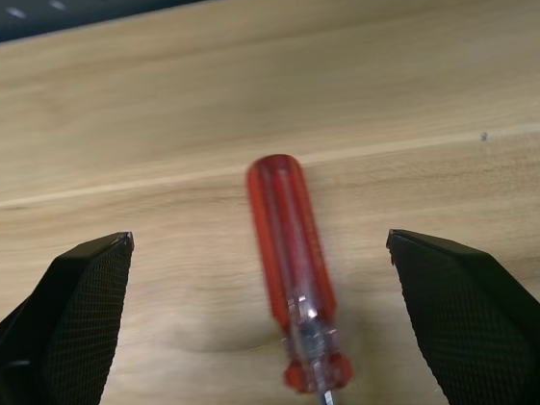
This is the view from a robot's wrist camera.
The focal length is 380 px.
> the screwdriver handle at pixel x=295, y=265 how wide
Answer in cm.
It measures about 2.3 cm.
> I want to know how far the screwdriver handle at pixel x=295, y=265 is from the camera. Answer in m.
The depth is 0.141 m.
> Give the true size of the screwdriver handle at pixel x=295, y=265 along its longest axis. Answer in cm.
Approximately 8.9 cm.
